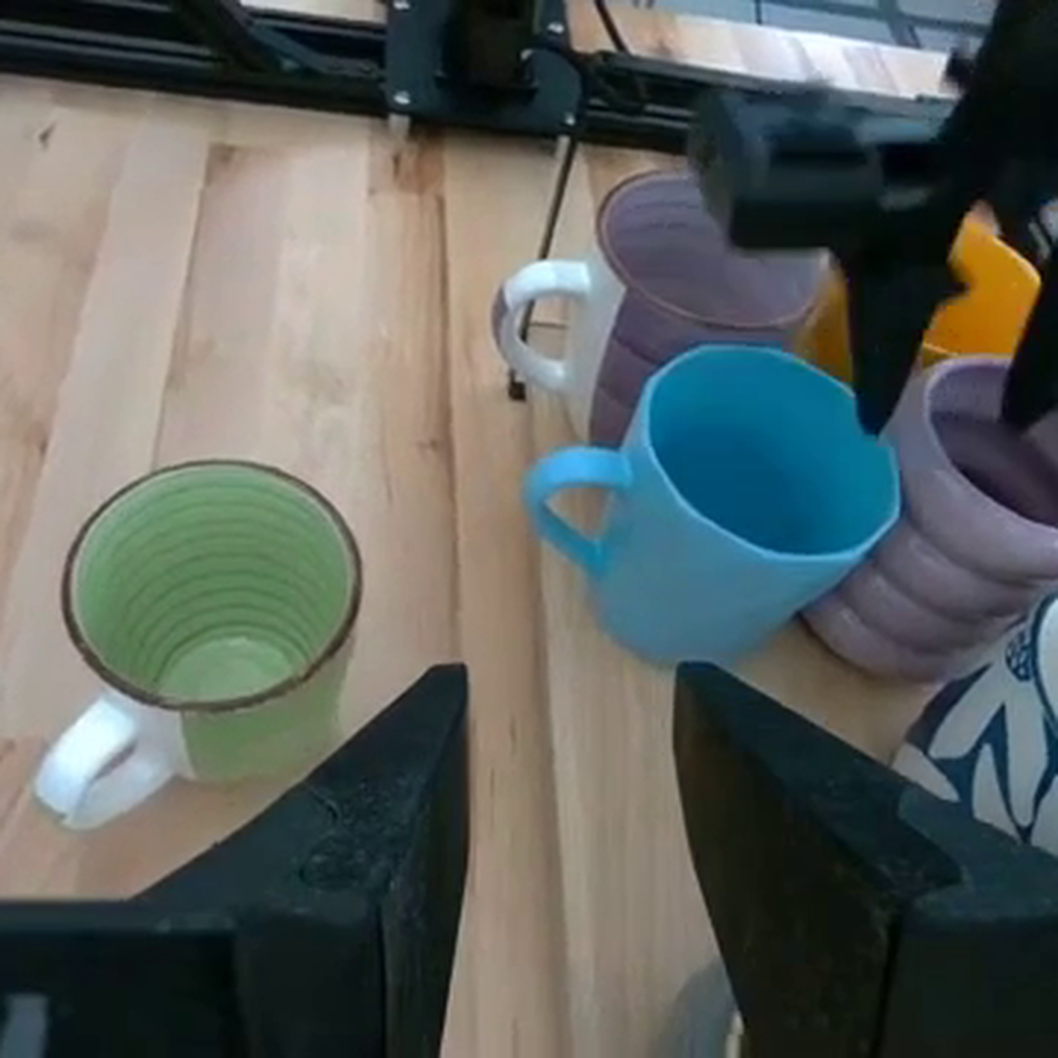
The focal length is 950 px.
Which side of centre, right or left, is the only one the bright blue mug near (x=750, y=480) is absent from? left
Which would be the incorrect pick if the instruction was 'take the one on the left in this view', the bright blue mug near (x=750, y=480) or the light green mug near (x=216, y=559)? the bright blue mug
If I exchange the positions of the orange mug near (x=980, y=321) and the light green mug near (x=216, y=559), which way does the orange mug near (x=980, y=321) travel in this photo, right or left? left
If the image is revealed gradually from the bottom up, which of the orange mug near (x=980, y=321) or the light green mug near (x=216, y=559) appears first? the light green mug
